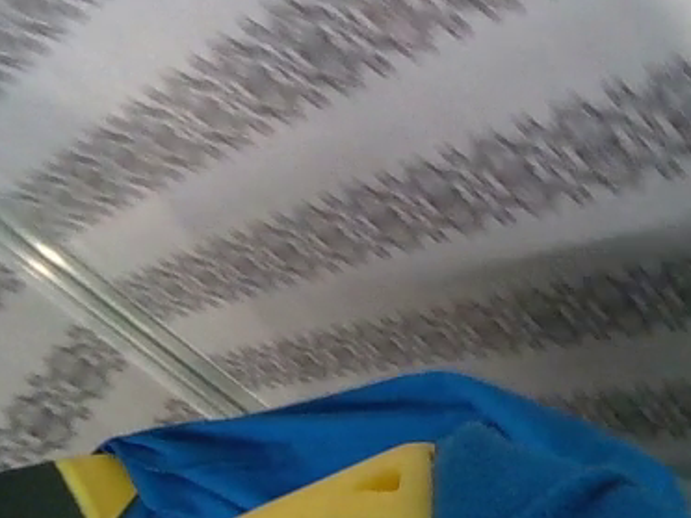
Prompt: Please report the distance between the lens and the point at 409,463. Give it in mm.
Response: 85 mm

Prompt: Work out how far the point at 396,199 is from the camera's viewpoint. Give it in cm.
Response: 51.8 cm

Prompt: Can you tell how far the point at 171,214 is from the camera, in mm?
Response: 652 mm

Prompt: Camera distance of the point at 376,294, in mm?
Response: 620 mm

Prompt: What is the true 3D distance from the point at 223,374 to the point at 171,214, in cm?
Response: 27.6 cm

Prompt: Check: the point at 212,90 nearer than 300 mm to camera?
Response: no

